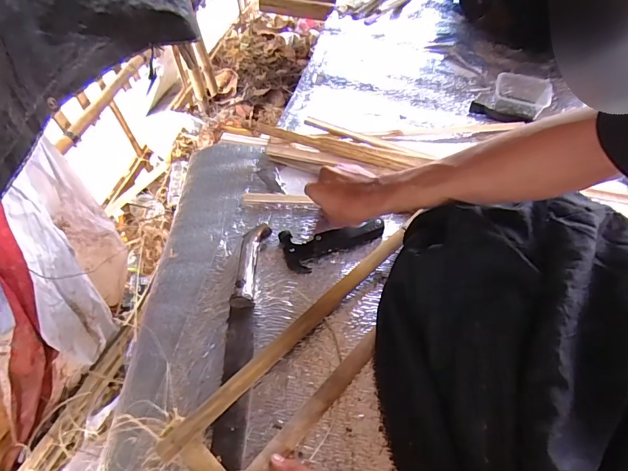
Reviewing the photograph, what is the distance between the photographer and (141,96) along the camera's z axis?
1.770 m

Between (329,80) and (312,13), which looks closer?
(329,80)

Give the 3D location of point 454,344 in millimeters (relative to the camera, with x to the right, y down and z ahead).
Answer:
(151, 117, 414)

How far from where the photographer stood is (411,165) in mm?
688

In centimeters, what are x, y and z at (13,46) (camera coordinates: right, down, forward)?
(-54.1, -34.1, 72.8)

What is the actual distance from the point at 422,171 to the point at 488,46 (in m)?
0.758

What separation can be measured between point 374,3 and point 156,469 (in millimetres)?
1214

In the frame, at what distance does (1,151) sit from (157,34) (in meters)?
0.480

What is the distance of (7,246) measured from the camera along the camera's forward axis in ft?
2.468

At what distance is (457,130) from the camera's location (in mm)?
813

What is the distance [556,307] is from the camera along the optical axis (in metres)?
0.378

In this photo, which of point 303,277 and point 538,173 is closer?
point 538,173

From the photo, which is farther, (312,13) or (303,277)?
(312,13)

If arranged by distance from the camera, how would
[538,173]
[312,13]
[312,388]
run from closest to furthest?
[538,173]
[312,388]
[312,13]

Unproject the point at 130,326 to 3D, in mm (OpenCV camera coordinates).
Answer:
(-507, 253, 1090)

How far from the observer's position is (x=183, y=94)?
165.8cm

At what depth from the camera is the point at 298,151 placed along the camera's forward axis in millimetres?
696

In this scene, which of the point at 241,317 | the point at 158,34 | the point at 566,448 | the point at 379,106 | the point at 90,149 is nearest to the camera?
the point at 566,448

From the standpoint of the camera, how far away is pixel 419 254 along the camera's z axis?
42.7cm

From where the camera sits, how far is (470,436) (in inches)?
14.86

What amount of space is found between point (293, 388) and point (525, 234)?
0.322 m

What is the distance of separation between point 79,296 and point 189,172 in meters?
0.450

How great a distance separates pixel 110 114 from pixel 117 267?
1.765 feet
